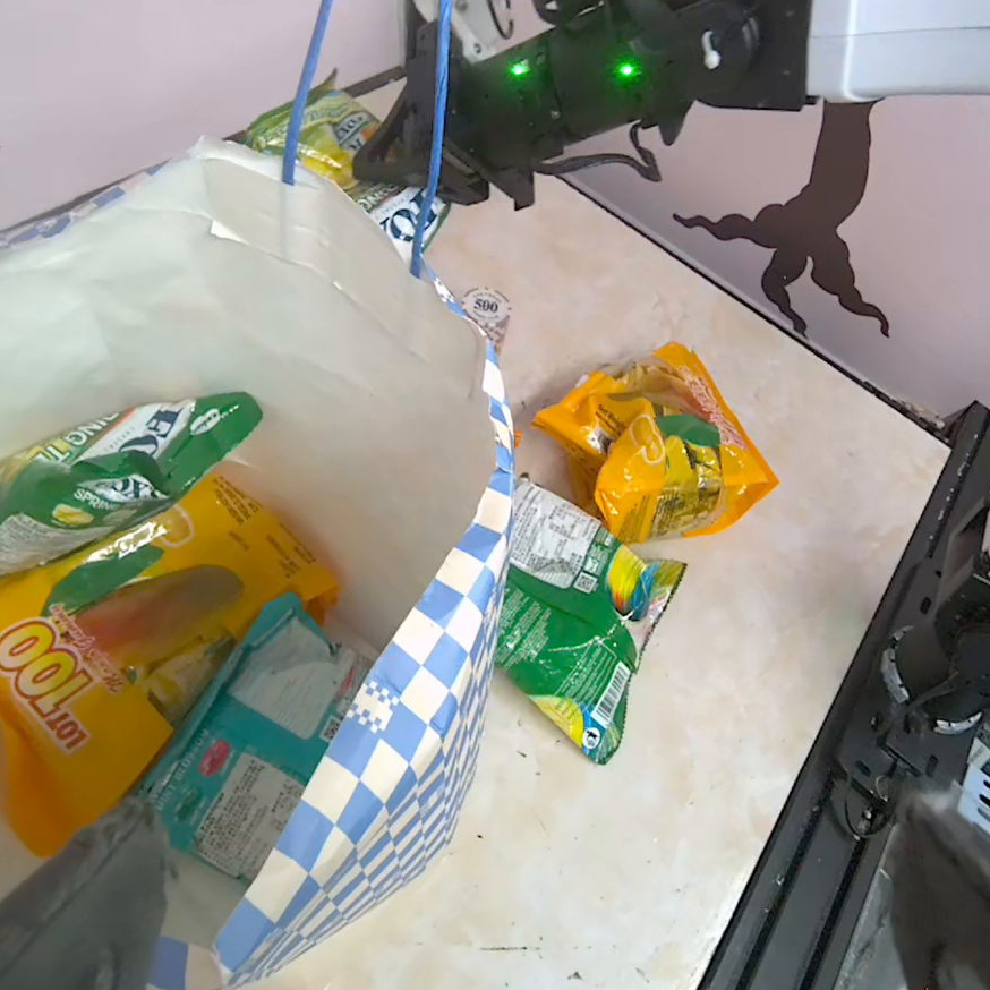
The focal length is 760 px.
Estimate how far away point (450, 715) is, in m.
0.23
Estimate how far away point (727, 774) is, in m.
0.49
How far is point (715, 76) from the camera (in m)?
0.34
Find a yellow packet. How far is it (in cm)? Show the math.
Position in the image: (668, 463)
Endpoints: (603, 371), (709, 533)
Size in pixels = sqrt((709 - 603)^2 + (533 - 371)^2) = 194 px
Physical size: about 13.9 cm
Distance from the camera = focal length * physical size / size in pixels = 760 * 13.9 / 194 = 54.5 cm
